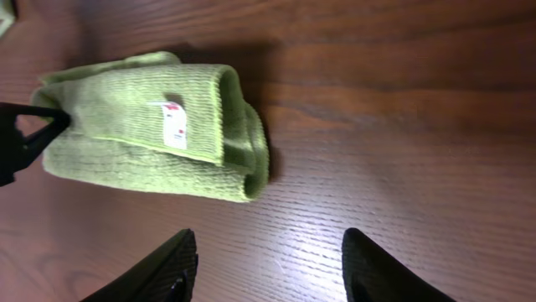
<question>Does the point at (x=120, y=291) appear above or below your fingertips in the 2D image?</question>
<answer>below</answer>
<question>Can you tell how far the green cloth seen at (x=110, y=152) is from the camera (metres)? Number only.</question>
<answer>0.249</answer>
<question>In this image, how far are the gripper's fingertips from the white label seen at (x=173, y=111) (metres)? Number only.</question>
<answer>0.122</answer>
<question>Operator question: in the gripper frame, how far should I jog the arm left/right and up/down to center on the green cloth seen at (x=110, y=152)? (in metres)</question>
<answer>0.143 left and 0.034 down</answer>
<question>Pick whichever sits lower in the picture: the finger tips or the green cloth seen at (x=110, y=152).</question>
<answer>the finger tips</answer>
